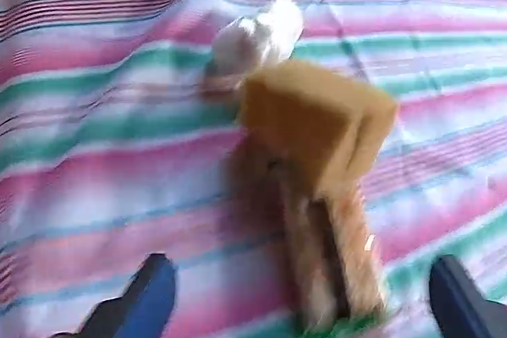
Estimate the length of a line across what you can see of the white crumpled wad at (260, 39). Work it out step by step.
Real span ≈ 7.8 cm
Opposite edges: (209, 69), (302, 15)
Span in pixels = √((302 − 209)² + (69 − 15)²) = 108 px
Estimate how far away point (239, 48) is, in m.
0.269
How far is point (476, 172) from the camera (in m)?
0.328
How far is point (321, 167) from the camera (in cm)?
22.9
